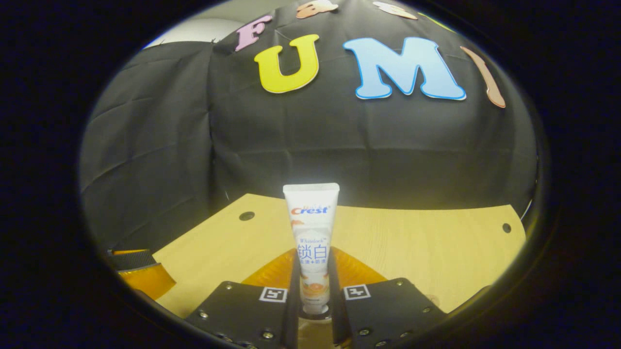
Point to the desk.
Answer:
[436, 252]

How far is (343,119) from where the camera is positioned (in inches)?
17.93

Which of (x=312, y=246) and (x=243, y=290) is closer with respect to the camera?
(x=243, y=290)

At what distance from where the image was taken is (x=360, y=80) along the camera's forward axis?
0.369 m

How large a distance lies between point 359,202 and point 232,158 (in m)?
0.646

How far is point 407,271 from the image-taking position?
0.217 metres

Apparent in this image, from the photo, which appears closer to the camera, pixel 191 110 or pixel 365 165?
pixel 365 165

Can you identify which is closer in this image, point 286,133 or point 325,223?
point 325,223

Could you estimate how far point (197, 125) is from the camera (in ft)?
2.123

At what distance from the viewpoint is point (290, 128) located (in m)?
0.558

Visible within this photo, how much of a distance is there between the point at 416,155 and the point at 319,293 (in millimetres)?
457

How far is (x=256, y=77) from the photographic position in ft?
1.639

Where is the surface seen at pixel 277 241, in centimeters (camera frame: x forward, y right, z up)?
(37.8, -7.3, -14.5)

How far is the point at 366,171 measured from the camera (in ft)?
1.585

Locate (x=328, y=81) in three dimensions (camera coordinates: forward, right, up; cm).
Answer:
(41.8, 7.3, 41.4)

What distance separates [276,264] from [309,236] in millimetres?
40

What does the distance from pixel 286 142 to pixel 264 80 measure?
333 mm

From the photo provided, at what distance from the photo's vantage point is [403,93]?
1.047 ft
